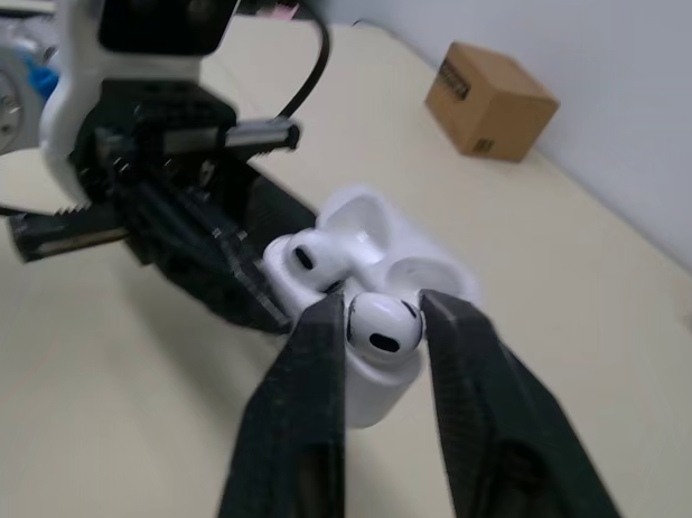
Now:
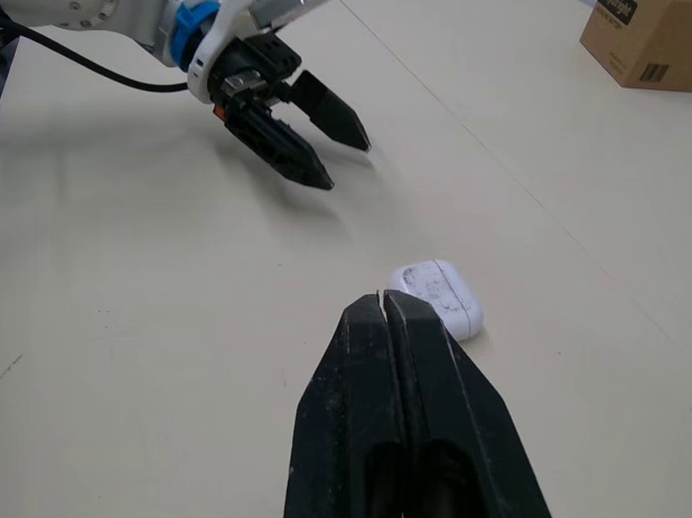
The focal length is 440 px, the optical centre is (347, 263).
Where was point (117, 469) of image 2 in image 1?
out of view
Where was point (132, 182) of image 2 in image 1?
out of view
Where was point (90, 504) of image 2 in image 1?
out of view
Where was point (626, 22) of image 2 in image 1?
[462, 98]
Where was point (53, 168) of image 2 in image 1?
out of view
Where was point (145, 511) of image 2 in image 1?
out of view
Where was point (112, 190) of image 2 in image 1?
out of view
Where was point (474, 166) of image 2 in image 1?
hidden
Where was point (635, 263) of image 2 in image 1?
hidden
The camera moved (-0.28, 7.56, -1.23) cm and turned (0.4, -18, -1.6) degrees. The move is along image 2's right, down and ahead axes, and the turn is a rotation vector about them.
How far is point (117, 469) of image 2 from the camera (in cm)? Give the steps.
In image 1: out of view, so can't triangulate
Depth by eye ≈ 19.0 cm
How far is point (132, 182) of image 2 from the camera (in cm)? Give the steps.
In image 1: out of view, so can't triangulate
Depth by eye ≈ 32.0 cm
